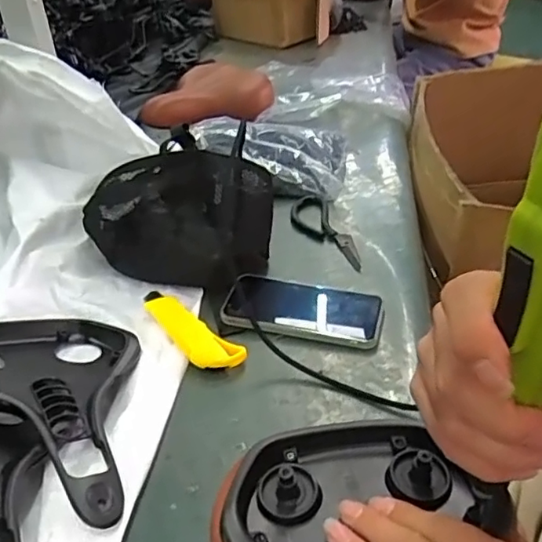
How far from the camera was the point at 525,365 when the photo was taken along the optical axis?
24.8 centimetres

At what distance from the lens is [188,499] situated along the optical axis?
45.0cm

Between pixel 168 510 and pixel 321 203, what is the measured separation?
1.540 ft

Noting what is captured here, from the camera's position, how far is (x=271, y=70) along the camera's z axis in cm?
123.0

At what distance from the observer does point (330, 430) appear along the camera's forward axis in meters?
0.432

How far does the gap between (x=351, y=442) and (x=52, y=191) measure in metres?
0.503

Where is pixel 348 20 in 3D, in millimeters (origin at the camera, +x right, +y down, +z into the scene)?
(201, -649, 1504)

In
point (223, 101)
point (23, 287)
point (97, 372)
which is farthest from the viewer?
point (223, 101)

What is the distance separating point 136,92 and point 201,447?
83.6 cm

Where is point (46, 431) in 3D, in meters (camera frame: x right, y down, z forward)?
(-0.175, 0.125, 0.452)

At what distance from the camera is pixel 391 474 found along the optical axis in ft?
1.333

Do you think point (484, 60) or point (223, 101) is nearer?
point (223, 101)

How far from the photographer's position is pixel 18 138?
0.861m

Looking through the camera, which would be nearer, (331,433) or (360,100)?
(331,433)

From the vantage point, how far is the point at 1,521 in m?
0.391

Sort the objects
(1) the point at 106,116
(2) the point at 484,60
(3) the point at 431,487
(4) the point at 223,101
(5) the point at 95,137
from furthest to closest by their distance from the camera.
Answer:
(2) the point at 484,60 → (4) the point at 223,101 → (5) the point at 95,137 → (1) the point at 106,116 → (3) the point at 431,487

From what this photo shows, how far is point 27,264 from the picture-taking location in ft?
2.068

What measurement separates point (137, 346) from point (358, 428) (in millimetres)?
234

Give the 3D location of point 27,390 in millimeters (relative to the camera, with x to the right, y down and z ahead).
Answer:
(-204, 100, 488)

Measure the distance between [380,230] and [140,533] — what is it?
1.493 feet

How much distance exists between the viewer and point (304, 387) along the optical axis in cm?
53.5

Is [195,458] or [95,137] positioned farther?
[95,137]

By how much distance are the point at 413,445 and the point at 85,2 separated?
3.678 feet
